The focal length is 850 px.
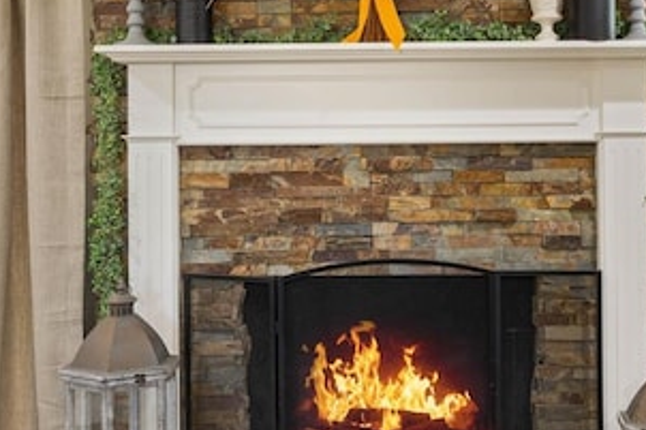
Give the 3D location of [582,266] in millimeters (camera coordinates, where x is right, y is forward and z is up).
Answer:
(748, 2420, -147)

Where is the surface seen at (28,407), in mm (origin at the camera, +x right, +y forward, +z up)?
(-839, 2550, -549)

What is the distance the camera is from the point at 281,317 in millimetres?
2327

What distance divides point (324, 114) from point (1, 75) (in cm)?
91

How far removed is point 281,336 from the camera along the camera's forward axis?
2330 millimetres

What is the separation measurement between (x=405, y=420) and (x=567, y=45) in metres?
1.13

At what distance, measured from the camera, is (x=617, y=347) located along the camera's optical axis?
93.5 inches

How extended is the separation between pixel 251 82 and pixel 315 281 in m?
0.59

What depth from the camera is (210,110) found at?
8.00 feet

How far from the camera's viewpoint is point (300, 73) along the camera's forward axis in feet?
7.89

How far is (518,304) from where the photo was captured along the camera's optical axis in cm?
239

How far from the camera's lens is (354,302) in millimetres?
2414

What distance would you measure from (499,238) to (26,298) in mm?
1376

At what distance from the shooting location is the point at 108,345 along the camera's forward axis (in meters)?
2.22

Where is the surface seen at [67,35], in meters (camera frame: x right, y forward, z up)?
(-0.72, 2.46, 0.51)

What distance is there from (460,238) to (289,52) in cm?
72

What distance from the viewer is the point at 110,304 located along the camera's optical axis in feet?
7.44

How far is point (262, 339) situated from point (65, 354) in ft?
1.86
